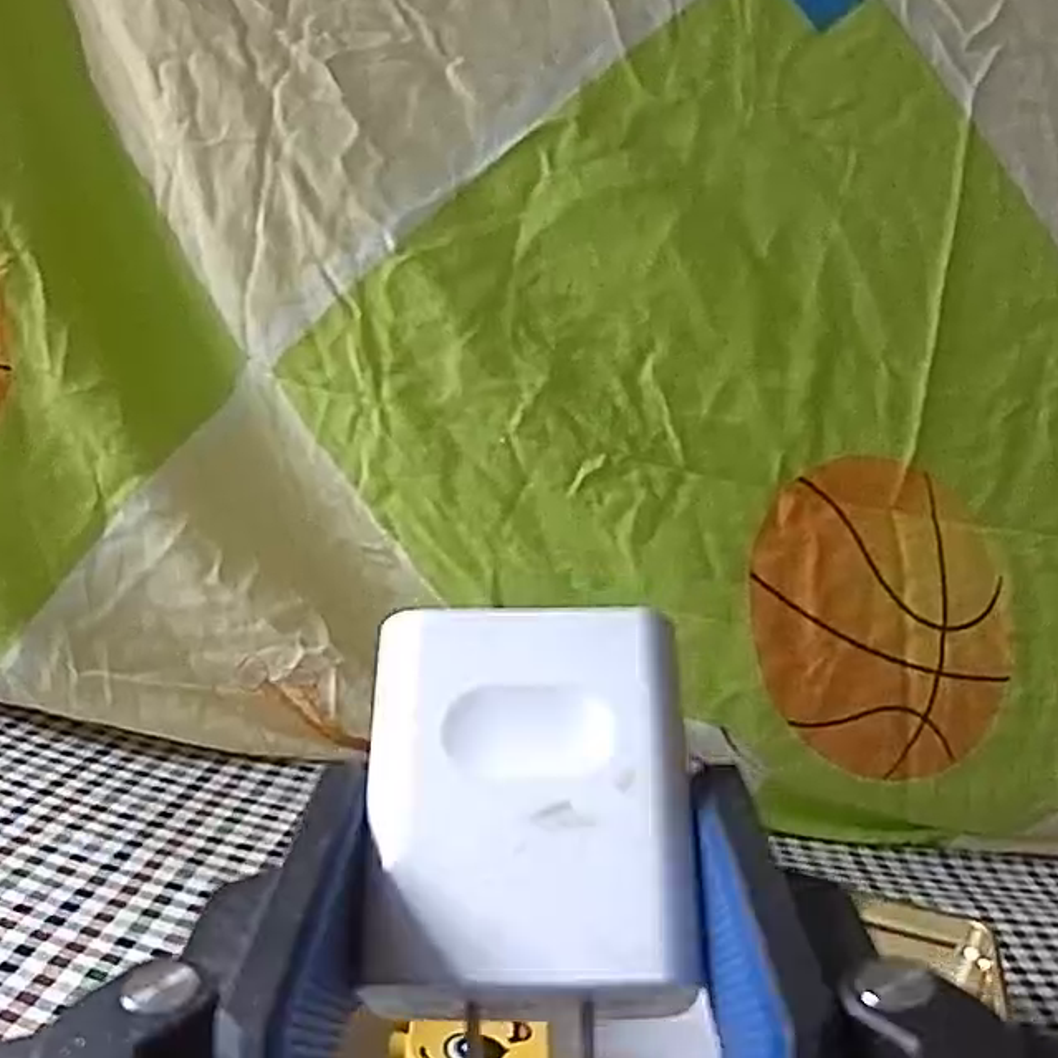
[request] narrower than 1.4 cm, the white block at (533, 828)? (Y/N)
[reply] N
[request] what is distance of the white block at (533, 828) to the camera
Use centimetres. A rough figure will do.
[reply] 11
